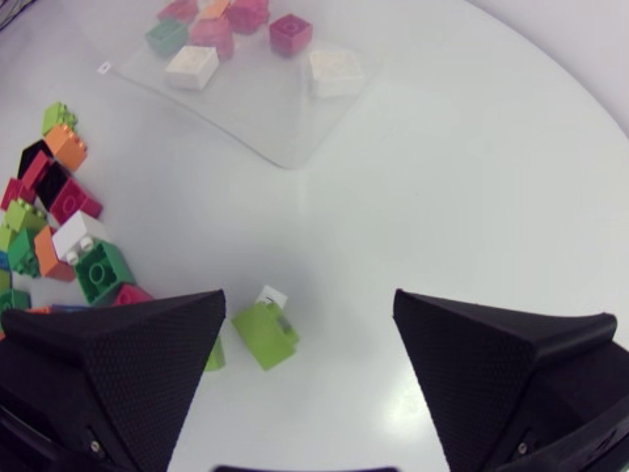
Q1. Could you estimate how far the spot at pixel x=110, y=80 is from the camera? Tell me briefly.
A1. Somewhere near 21 cm.

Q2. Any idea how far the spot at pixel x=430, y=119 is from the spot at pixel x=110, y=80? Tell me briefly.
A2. Estimated: 30 cm.

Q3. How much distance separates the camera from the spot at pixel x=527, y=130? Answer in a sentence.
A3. It's about 22 cm away.

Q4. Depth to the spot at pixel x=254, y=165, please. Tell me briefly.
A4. Roughly 20 cm from the viewpoint.

